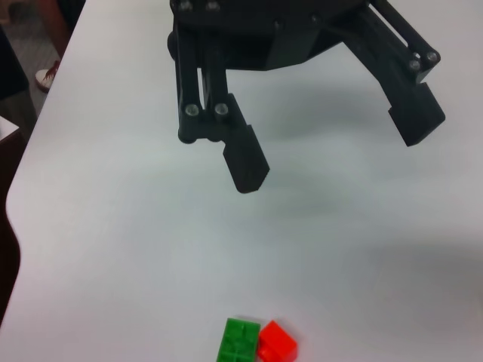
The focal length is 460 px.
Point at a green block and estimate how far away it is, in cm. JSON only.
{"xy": [240, 335], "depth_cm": 21.4}
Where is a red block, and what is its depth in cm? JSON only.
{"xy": [277, 347], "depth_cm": 20.6}
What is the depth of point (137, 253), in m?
0.259
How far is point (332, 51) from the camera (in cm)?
38.1
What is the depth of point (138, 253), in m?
0.258
